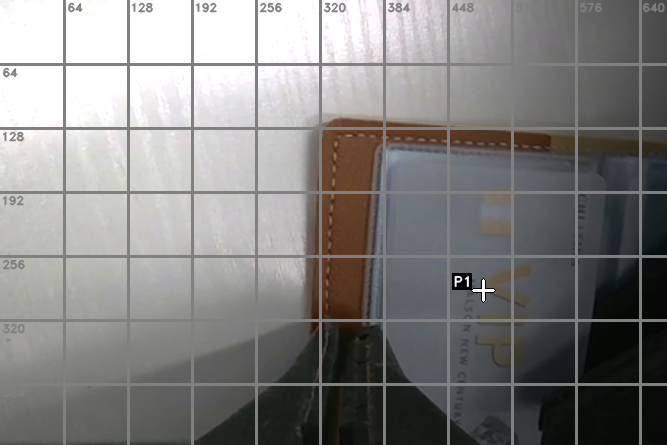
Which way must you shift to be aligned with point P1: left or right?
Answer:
right
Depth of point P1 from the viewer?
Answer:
15.6 centimetres
